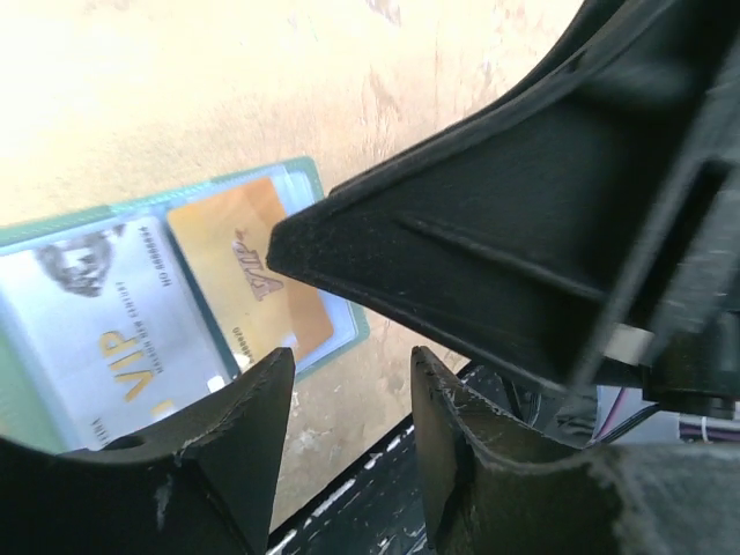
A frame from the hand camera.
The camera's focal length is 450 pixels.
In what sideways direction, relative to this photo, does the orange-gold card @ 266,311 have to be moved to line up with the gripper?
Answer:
right
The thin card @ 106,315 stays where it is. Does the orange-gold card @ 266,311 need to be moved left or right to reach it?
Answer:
left
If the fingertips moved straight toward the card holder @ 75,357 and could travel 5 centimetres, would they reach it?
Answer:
no
